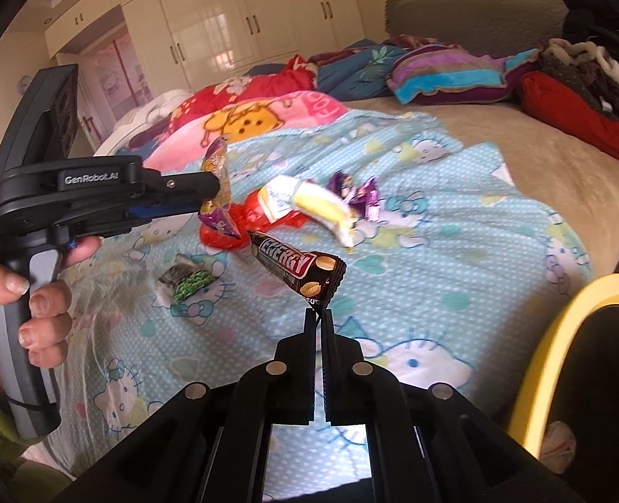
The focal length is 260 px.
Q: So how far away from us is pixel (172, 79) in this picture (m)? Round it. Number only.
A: 1.88
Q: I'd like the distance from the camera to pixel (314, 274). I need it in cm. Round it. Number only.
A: 11
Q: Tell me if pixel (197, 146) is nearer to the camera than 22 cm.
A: No.
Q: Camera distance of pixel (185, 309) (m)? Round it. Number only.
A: 0.23
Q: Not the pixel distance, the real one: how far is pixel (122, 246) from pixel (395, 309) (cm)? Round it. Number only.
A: 44
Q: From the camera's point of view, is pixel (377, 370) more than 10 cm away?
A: No.
